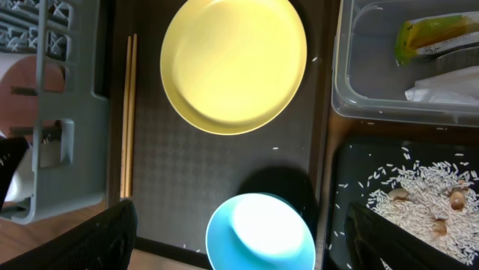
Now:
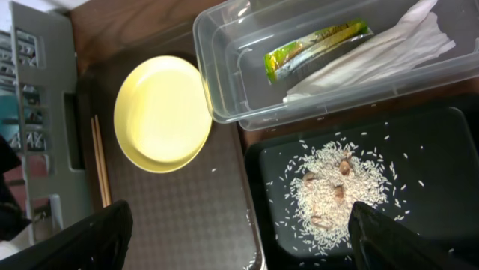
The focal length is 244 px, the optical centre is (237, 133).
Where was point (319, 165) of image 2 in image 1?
[419, 185]
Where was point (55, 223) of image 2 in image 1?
[65, 153]
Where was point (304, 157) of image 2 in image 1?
[401, 169]
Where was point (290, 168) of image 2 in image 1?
[376, 176]
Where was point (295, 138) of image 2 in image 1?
[397, 143]
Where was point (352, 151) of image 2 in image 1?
[471, 181]
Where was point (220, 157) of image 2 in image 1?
[289, 135]
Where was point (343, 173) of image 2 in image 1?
[455, 207]
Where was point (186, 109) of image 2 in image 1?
[262, 62]
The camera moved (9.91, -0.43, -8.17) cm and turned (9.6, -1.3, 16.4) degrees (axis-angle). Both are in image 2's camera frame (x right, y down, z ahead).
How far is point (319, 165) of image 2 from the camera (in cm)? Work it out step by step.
Match in image 1: (419, 185)
Lens distortion: small
With the camera's turn undone = (419, 185) rotated by (-9.6, 1.3, -16.4) degrees = (448, 172)
Parallax in x = 448 − 319 = 129 px
Pixels from centre = 448 − 237 = 211 px
Depth = (focal length × move right − pixels from centre × move ahead) / parallax = (244 × 9.91 − 211 × (-8.17)) / 129 = (2418.04 − (-1723.87)) / 129 = 4141.91 / 129 = 32.1 cm
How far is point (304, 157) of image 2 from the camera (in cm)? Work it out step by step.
Match in image 1: (401, 169)
Lens distortion: small
With the camera's turn undone = (401, 169) rotated by (-9.6, 1.3, -16.4) degrees = (423, 161)
Parallax in x = 423 − 304 = 119 px
Pixels from centre = 423 − 237 = 186 px
Depth = (focal length × move right − pixels from centre × move ahead) / parallax = (244 × 9.91 − 186 × (-8.17)) / 119 = (2418.04 − (-1519.62)) / 119 = 3937.66 / 119 = 33.1 cm
